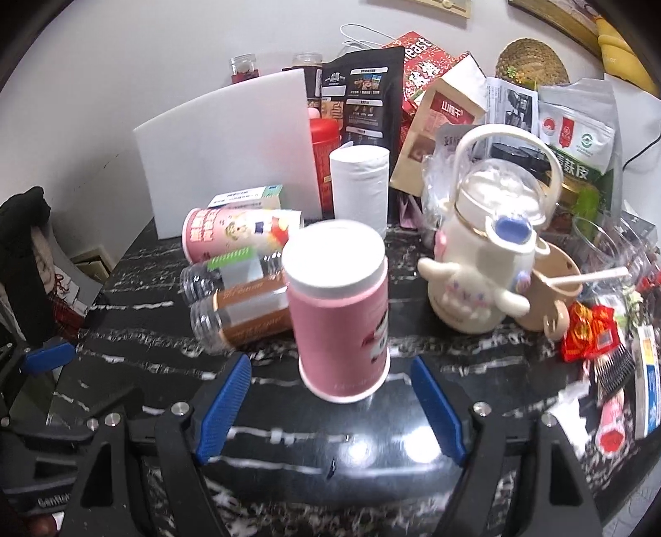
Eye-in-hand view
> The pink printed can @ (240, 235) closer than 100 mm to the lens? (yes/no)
no
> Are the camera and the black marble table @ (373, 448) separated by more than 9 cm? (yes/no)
yes
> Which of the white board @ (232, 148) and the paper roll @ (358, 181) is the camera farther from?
The farther one is the white board.
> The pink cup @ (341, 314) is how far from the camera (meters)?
The camera is 0.138 m from the pink cup @ (341, 314).
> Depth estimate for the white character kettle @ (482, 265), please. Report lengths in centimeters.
Roughly 17.5 cm.
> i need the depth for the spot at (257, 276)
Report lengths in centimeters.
28.1 cm.
